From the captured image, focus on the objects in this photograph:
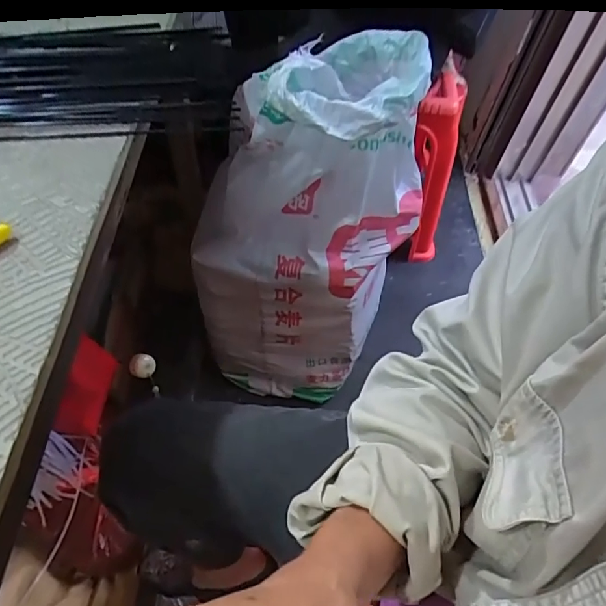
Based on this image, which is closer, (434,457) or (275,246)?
(434,457)

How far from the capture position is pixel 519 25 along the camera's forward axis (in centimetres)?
115.5

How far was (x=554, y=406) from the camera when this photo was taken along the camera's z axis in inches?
9.67

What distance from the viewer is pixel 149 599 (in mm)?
786

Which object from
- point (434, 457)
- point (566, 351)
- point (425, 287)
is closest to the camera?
point (566, 351)

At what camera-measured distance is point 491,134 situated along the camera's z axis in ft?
4.63

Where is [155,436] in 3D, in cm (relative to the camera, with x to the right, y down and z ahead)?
(-14.2, 12.9, 47.9)

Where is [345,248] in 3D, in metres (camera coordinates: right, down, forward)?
(0.075, -0.096, 0.869)

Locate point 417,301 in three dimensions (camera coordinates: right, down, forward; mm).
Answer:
(317, -4, 1370)

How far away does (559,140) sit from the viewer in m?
1.42

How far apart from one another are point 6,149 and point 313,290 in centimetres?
55.6

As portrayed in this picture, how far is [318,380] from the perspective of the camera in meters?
1.11

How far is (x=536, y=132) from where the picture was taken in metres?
1.39

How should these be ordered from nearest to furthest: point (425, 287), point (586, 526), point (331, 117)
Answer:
1. point (586, 526)
2. point (331, 117)
3. point (425, 287)

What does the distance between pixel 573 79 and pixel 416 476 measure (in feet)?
4.40

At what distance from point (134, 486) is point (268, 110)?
0.46 meters

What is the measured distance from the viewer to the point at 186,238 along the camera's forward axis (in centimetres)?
136.8

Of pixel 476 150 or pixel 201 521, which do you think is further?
pixel 476 150

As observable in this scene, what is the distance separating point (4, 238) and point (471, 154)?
139.4 cm

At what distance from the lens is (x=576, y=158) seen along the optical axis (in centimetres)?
152.9

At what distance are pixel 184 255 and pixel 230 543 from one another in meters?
0.95

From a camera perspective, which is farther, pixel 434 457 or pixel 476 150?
pixel 476 150

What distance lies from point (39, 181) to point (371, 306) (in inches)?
31.05
